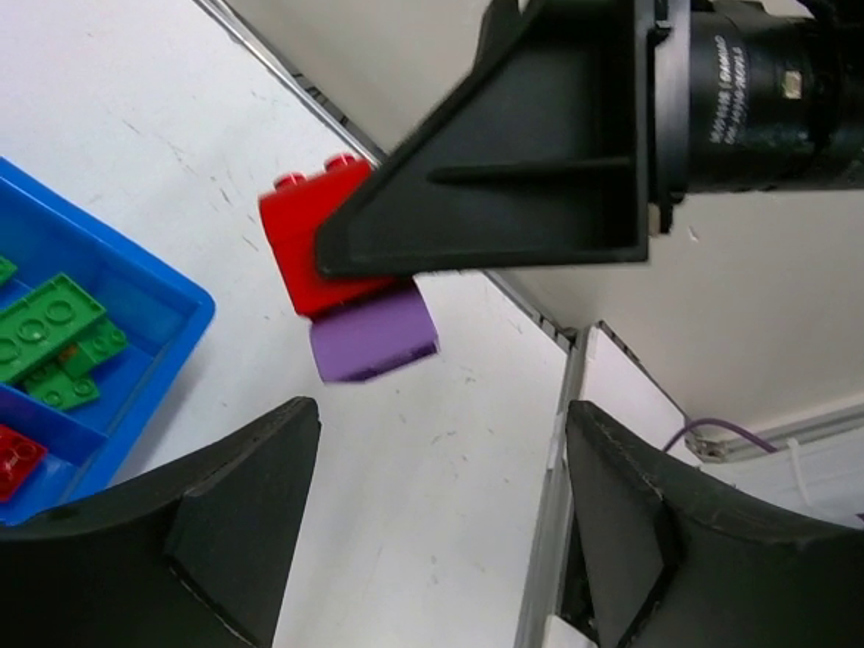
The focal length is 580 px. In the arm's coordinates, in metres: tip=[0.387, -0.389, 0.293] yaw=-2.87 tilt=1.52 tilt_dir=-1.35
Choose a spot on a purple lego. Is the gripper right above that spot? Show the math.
Purple lego: pixel (361, 342)
Where the gripper would land: (120, 588)
Gap right in the image ~ -0.023 m (as if seen from straight overhead; perspective puts the point's pixel right of the landing spot)
Gap up in the image ~ 0.013 m
Image right, in the arm's axes = (cos(yaw), sin(yaw)) = (cos(-2.87), sin(-2.87)) = (-0.963, -0.268)
Image up, in the arm's axes = (-sin(yaw), cos(yaw)) = (0.268, -0.963)
Move = gap right * image right + gap up * image up = -0.023 * (-0.963, -0.268) + 0.013 * (0.268, -0.963) = (0.026, -0.006) m
Target = tip + move = (0.387, -0.389) + (0.026, -0.006) = (0.413, -0.395) m
Length of the move = sqrt(0.026**2 + (-0.006)**2) = 0.027 m
Lined up (within 0.02 m)? 0.027 >= 0.02, so no
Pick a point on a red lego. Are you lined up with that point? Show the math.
Red lego: pixel (24, 463)
Where the gripper would land: (120, 588)
Gap right in the image ~ -0.069 m
Gap up in the image ~ 0.046 m
Image right, in the arm's axes = (cos(yaw), sin(yaw)) = (cos(-2.87), sin(-2.87)) = (-0.963, -0.268)
Image up, in the arm's axes = (-sin(yaw), cos(yaw)) = (0.268, -0.963)
Move = gap right * image right + gap up * image up = -0.069 * (-0.963, -0.268) + 0.046 * (0.268, -0.963) = (0.079, -0.026) m
Target = tip + move = (0.387, -0.389) + (0.079, -0.026) = (0.466, -0.415) m
Length of the move = sqrt(0.079**2 + (-0.026)**2) = 0.083 m
Lined up (within 0.02 m)? 0.083 >= 0.02, so no
